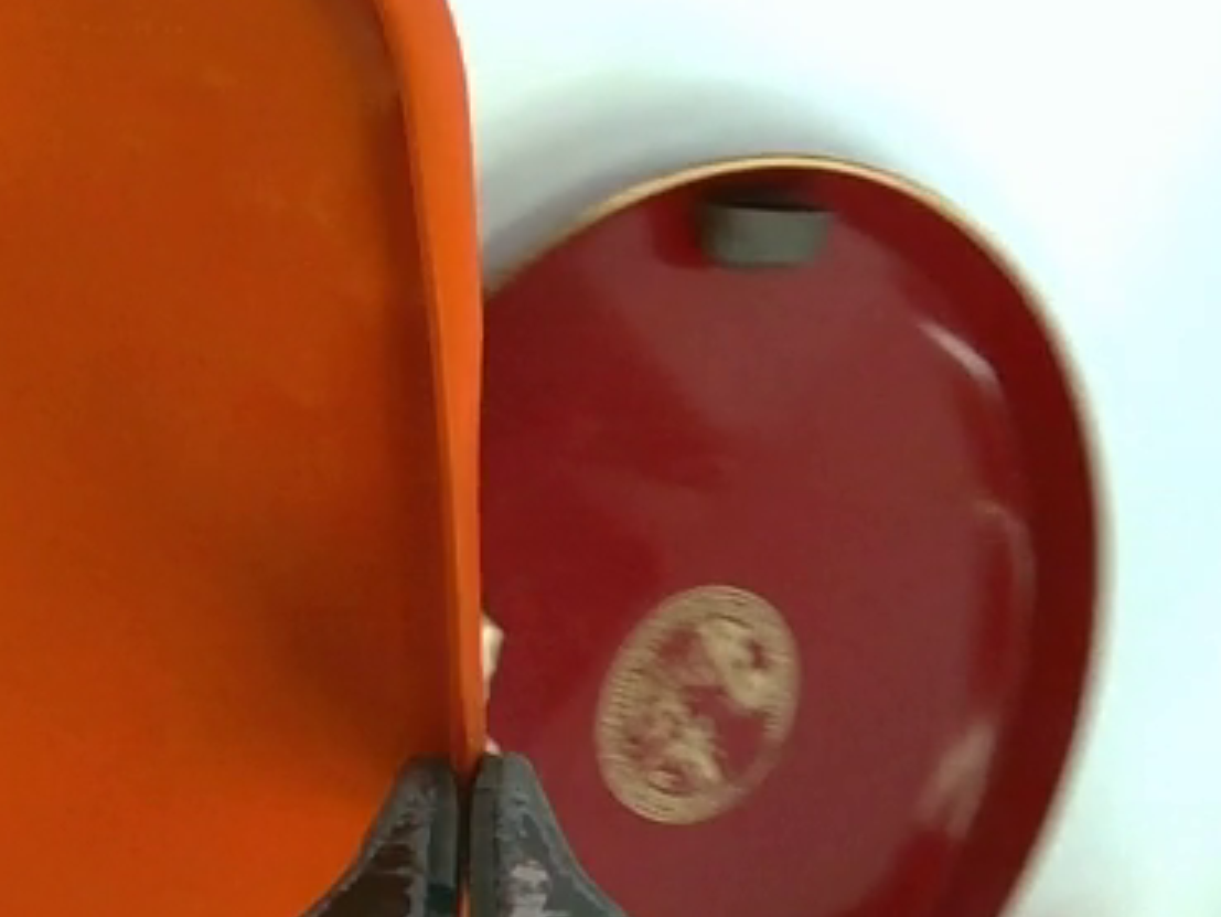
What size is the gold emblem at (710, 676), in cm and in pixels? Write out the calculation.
Actual size ≈ 7.1 cm
Opposite edges: (641, 816), (752, 594)
Size in the image = √((752 − 641)² + (816 − 594)²) = 248 px
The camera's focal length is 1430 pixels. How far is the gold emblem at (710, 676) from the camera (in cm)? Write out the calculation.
Distance = focal length × actual size ÷ size in the image = 1430 × 7.1 ÷ 248 = 40.9 cm
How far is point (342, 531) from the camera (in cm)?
13.9
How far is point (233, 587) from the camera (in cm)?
14.6
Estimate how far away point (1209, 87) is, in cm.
47.2
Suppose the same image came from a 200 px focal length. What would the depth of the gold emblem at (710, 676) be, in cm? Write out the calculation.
Distance = focal length × actual size ÷ size in the image = 200 × 7.1 ÷ 248 = 5.7 cm
